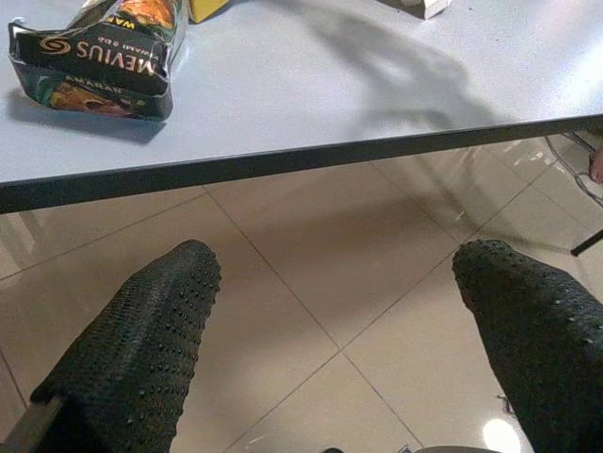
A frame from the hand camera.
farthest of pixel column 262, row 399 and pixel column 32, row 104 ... pixel column 262, row 399
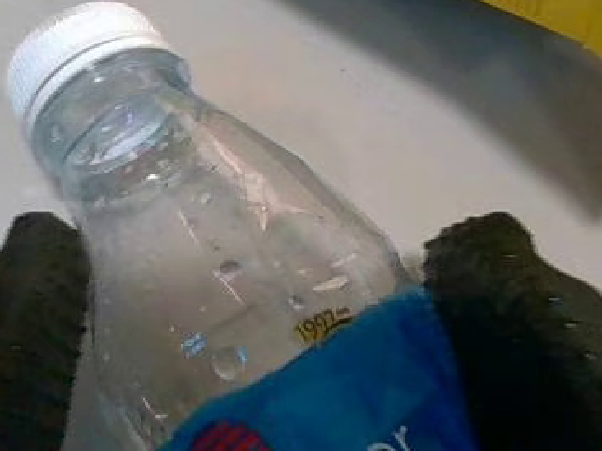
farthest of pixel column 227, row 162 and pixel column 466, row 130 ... pixel column 466, row 130
